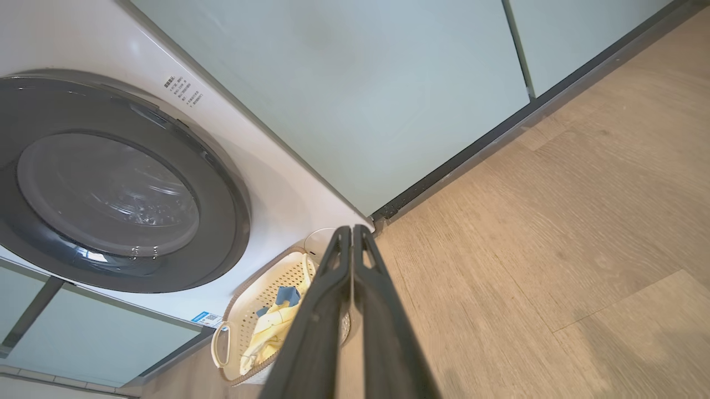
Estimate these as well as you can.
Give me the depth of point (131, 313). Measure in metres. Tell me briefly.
The distance from the camera to point (131, 313) is 0.690 m.

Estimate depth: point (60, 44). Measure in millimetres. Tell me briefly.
From the lens, point (60, 44) is about 320 mm away.

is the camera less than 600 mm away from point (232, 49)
Yep

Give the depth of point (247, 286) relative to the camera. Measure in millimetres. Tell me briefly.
Point (247, 286) appears at a camera distance of 672 mm.

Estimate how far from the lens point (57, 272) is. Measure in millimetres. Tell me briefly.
Looking through the camera, point (57, 272) is about 498 mm away.

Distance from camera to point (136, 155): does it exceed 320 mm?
Yep

